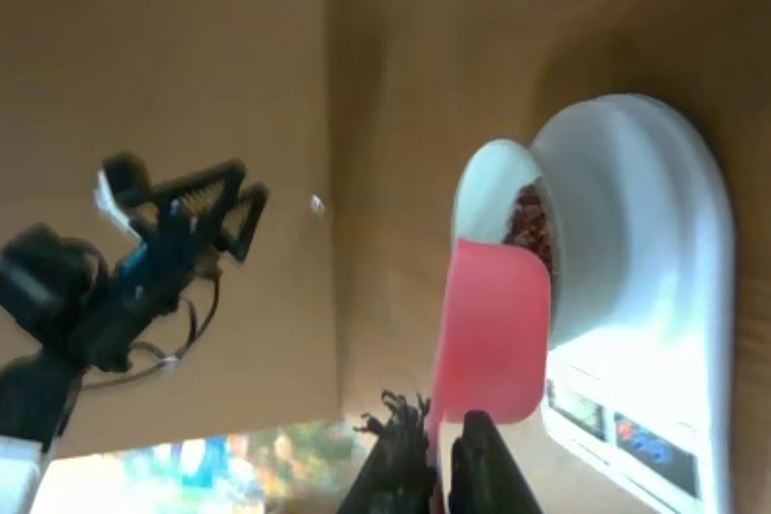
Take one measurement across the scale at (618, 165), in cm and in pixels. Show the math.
True span ≈ 22.1 cm
Opposite edges: (549, 121), (730, 509)
Apparent span = √((730 - 549)² + (509 - 121)²) = 428 px
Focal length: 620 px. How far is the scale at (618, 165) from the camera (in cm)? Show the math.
Distance from the camera = focal length · true span / apparent span = 620 · 22.1 / 428 = 32.0 cm
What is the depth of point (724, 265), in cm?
28.5
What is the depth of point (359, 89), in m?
0.888
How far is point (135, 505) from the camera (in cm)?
250.8
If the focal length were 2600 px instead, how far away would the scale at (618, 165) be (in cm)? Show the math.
Distance from the camera = focal length · true span / apparent span = 2600 · 22.1 / 428 = 134.3 cm
